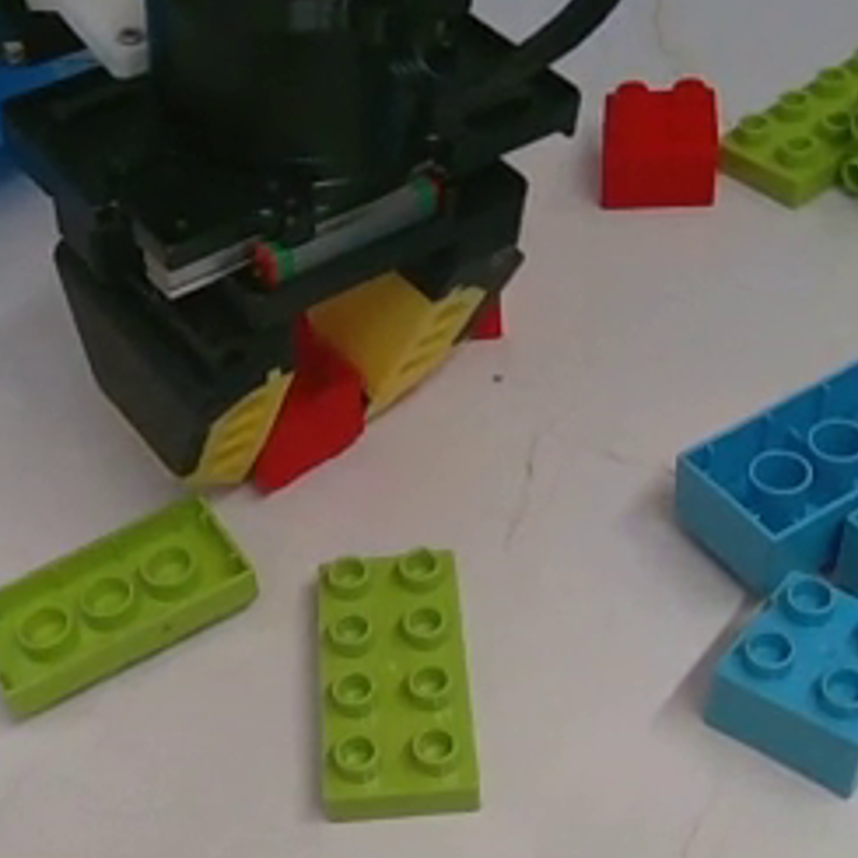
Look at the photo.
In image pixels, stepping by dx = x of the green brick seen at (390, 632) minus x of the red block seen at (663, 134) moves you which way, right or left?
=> Left.
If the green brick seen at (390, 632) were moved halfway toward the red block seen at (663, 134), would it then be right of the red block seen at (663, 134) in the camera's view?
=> No.
